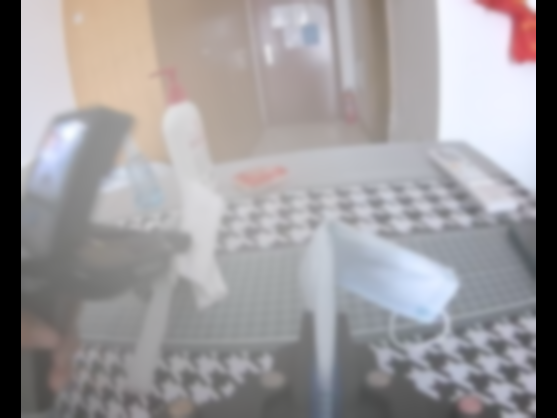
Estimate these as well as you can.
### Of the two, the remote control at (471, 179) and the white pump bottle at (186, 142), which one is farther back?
the white pump bottle

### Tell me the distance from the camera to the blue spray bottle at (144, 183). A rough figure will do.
44cm

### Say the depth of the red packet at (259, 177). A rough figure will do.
41cm

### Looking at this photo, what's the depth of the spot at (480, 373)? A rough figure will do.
13cm

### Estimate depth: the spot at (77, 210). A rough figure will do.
13cm

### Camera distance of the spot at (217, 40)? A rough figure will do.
212cm

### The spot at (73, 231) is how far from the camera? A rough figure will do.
13cm

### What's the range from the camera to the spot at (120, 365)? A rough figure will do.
20cm

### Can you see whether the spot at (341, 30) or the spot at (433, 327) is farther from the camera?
the spot at (341, 30)

